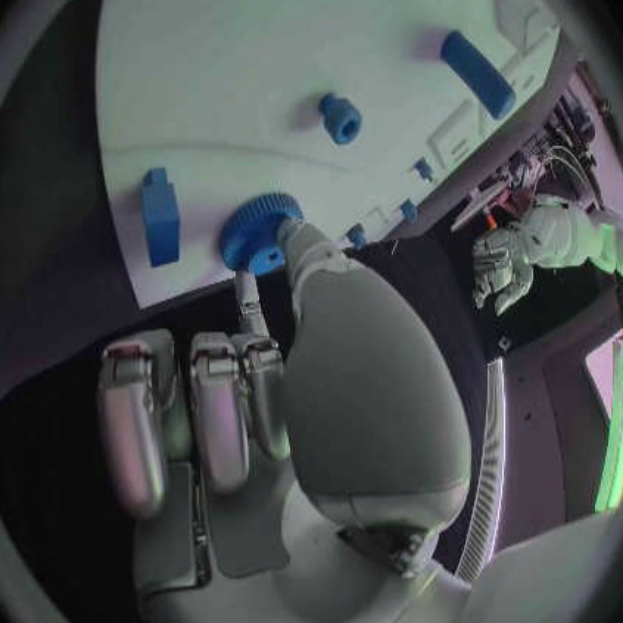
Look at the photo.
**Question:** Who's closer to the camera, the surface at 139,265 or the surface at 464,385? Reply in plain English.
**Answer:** The surface at 139,265 is closer.

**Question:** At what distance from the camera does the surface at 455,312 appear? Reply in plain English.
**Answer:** 1678 millimeters or so.

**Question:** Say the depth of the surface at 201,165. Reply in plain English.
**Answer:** I'd estimate 61 millimeters.

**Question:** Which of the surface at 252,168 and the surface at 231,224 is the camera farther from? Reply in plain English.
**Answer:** The surface at 231,224, I'd say.

